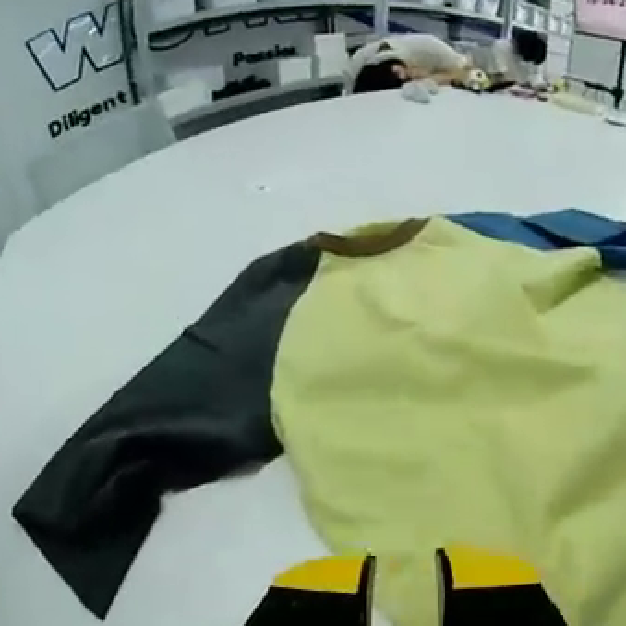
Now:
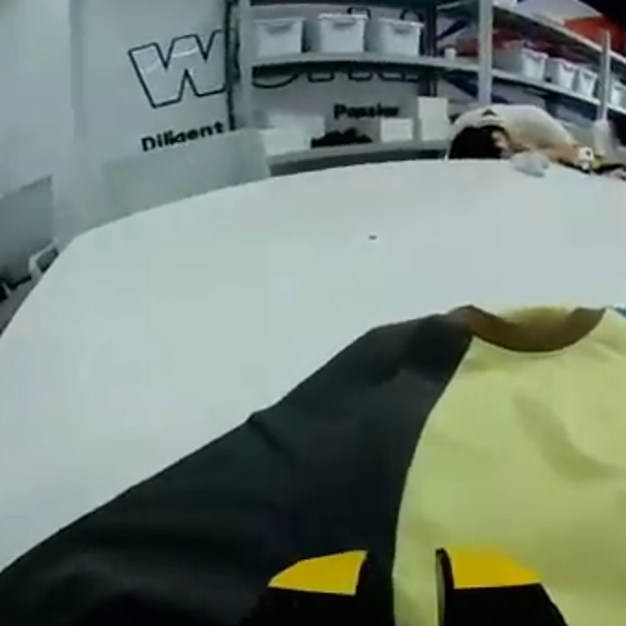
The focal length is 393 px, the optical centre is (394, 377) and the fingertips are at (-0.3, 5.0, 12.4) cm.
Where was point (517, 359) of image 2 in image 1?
[357, 262]
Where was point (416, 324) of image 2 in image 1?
[284, 250]
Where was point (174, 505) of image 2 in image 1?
[142, 394]
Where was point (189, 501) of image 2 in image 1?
[151, 388]
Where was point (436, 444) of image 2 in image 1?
[299, 321]
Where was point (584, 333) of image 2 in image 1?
[410, 237]
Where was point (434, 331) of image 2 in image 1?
[297, 252]
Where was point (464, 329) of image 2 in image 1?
[316, 248]
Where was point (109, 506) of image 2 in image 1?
[99, 411]
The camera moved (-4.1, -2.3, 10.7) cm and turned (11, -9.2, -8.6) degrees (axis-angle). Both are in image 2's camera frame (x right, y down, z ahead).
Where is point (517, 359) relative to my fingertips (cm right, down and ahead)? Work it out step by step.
Same point in image 1: (357, 262)
Lens distortion: too large to triangulate
Depth by eye ≈ 22.6 cm
Right of the camera ≈ 7.3 cm
Down from the camera ≈ -1.1 cm
Offset = (right, down, depth) - fingertips = (7.3, -1.1, 22.6) - (-0.3, 5.0, 12.4) = (7.6, -6.1, 10.2) cm
Is that point where the fingertips would close? no
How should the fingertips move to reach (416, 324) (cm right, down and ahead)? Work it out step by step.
Same point in image 1: (284, 250)
Lens distortion: too large to triangulate
Depth by eye ≈ 23.0 cm
Right of the camera = (x - centre x) * depth / focal length = (416 - 394) * 23.0 / 393 = 1.3 cm
Down from the camera = (y - centre y) * depth / focal length = (324 - 377) * 23.0 / 393 = -3.1 cm
Offset = (right, down, depth) - fingertips = (1.3, -3.1, 23.0) - (-0.3, 5.0, 12.4) = (1.6, -8.1, 10.6) cm
Is that point where the fingertips would close? no
